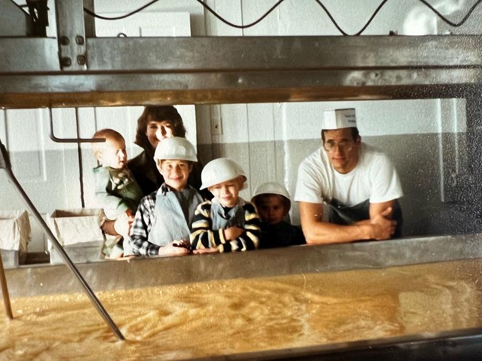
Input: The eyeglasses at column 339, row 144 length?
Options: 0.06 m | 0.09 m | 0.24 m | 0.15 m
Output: 0.15 m
